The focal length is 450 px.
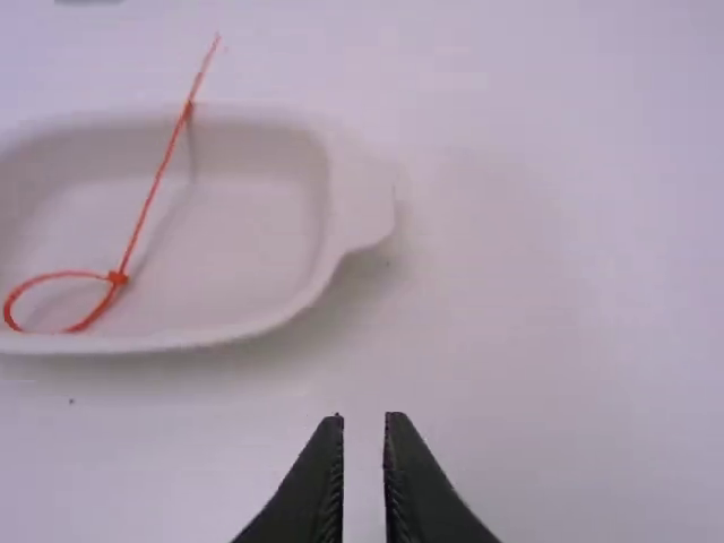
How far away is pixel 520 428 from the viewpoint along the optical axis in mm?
181

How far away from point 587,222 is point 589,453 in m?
0.123

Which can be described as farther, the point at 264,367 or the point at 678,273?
the point at 678,273

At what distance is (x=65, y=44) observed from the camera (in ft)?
1.127

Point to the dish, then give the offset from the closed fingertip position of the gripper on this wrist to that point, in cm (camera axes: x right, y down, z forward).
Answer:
(350, 215), offset (-0.6, -6.1, 9.4)

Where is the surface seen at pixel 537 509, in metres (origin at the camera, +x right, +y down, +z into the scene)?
(0.065, 0.087, 0.165)

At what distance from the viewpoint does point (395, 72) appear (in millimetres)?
318

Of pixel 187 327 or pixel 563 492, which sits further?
pixel 187 327

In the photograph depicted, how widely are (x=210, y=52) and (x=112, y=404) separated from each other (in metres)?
0.269

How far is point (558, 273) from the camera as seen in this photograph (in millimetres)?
222

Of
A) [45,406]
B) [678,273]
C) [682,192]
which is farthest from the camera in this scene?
[682,192]

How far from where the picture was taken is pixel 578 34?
1.123 ft

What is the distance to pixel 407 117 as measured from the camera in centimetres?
29.0

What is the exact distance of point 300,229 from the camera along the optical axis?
23.4 cm

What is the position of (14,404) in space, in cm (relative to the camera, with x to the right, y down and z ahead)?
(-15.0, 5.5, 18.9)

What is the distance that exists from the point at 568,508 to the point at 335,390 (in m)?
0.100

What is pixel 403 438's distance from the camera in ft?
0.259
